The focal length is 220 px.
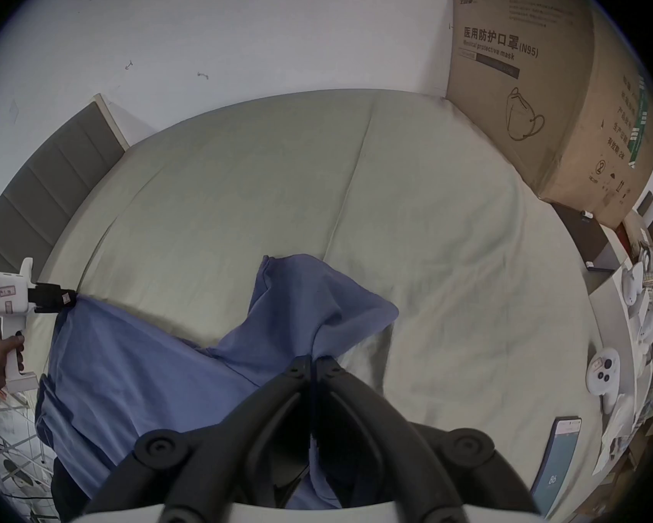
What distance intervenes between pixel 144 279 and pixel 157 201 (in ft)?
0.634

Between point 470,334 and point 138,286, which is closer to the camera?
point 470,334

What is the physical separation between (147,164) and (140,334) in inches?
22.81

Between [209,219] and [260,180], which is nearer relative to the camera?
[209,219]

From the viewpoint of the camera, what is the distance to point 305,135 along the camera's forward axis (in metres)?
0.403

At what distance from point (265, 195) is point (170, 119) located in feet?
2.918

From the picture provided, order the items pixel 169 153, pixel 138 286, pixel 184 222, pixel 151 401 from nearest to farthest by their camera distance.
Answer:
pixel 151 401 < pixel 138 286 < pixel 184 222 < pixel 169 153

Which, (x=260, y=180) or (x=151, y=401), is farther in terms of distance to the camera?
(x=260, y=180)

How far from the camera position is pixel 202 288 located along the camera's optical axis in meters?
0.225

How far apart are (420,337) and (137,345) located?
310 millimetres

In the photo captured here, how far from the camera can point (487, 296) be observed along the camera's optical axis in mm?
199

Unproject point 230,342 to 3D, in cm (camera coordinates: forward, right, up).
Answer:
(17.2, -8.4, -7.1)

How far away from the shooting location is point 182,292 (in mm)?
224

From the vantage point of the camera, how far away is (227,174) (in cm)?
34.8

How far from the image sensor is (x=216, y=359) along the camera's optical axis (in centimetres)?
17.2

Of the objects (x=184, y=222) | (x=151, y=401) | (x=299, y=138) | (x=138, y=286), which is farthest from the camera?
(x=299, y=138)

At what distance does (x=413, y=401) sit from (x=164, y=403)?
0.240m

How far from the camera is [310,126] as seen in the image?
43.1cm

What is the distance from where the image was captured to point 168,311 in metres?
0.211

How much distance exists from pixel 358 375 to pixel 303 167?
0.306 meters

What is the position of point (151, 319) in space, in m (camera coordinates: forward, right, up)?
(0.206, -0.216, -0.071)

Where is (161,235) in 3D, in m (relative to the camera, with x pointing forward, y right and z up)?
(0.282, -0.263, 0.045)

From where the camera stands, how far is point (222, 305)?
0.213m
